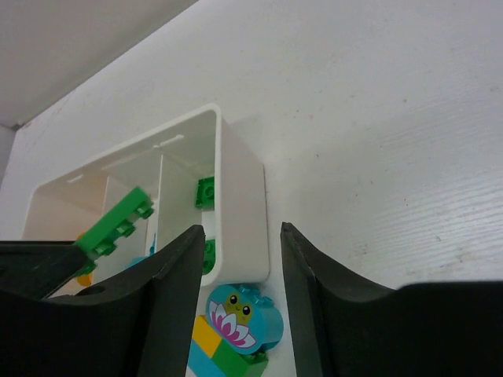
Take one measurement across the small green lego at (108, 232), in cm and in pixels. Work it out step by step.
Actual span ≈ 4.6 cm
Endpoints: (86, 253), (147, 196)
Apparent span = sqrt((147 - 86)^2 + (253 - 196)^2) = 83 px
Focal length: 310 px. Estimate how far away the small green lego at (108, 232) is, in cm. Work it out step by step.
Depth = focal length * actual span / apparent span = 310 * 4.6 / 83 = 17.2 cm
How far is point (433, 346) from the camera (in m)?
0.03
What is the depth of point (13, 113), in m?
0.74
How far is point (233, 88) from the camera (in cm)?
38.5
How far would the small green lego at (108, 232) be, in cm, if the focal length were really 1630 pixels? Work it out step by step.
Depth = focal length * actual span / apparent span = 1630 * 4.6 / 83 = 90.3 cm
